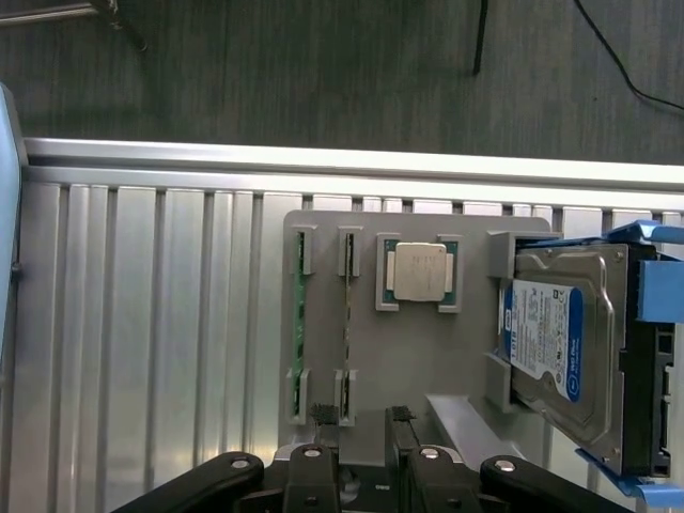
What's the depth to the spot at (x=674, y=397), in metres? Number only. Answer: 0.180
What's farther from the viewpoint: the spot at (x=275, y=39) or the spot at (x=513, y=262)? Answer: spot at (x=275, y=39)
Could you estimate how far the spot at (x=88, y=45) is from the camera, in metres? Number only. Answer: 1.171
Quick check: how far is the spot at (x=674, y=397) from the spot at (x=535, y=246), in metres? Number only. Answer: 0.116
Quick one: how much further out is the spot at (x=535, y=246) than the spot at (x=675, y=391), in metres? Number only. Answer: 0.092
